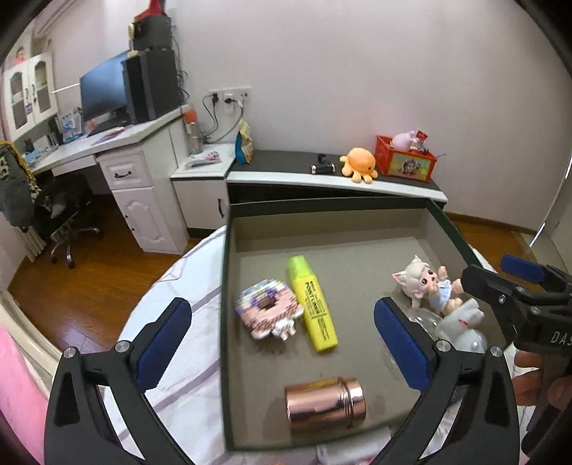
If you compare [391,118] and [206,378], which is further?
[391,118]

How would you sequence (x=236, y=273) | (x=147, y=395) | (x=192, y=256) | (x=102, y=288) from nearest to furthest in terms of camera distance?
(x=147, y=395) < (x=236, y=273) < (x=192, y=256) < (x=102, y=288)

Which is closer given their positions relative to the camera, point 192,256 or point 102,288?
point 192,256

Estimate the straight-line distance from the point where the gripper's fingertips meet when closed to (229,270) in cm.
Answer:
8.6

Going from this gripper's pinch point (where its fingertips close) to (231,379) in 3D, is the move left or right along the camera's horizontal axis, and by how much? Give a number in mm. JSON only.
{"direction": "left", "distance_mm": 35}

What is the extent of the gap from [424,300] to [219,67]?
51.68 inches

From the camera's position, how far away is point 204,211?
1132mm

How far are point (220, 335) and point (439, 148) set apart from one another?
1.591 meters

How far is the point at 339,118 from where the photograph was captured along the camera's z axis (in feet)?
3.560

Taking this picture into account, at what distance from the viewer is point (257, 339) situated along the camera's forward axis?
0.185 m

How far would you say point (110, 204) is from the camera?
5.063 ft

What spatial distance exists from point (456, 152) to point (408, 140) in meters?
0.549

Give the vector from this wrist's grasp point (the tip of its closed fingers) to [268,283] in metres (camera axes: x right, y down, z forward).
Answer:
(-0.011, 0.010, 0.072)

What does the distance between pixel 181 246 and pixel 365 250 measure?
1.153m

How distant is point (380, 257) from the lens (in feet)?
0.842

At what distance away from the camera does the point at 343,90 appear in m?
0.970

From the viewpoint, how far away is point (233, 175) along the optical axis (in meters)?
1.025

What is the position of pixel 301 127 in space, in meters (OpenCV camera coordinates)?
(0.118, -0.611, 1.145)

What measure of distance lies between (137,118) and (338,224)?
108.4 cm

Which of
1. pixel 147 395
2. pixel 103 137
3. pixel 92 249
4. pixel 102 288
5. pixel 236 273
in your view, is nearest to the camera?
pixel 147 395

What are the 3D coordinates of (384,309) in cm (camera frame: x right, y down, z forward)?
(5.1, 3.6, 9.5)

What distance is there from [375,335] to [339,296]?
5.7 centimetres

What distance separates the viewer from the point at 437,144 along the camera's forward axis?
108.3 centimetres

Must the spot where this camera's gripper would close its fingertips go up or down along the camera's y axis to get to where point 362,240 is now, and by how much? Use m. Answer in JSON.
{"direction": "up", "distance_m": 0.029}

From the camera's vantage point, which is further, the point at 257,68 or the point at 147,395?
the point at 257,68

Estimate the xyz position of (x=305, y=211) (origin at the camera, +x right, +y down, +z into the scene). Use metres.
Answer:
(0.029, -0.028, 0.255)

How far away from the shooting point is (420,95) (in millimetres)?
896
